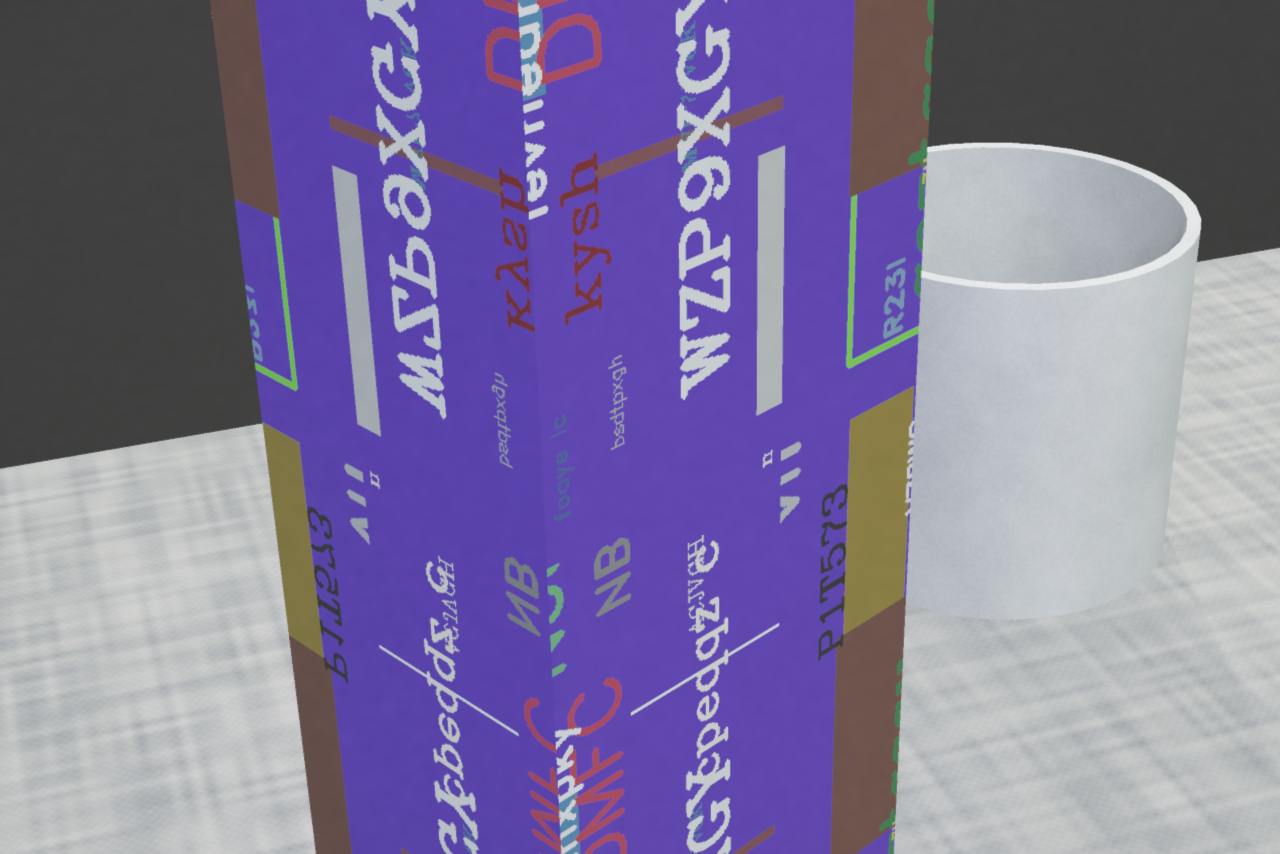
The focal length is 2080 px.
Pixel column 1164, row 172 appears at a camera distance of 105 in.
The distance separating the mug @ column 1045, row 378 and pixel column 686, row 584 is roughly 7 in.
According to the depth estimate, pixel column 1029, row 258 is 21 in from the camera.
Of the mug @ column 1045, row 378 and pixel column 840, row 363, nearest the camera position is pixel column 840, row 363.
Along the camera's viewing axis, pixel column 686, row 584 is 12 in out.
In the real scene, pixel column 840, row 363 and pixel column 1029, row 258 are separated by 9 in, point to point.
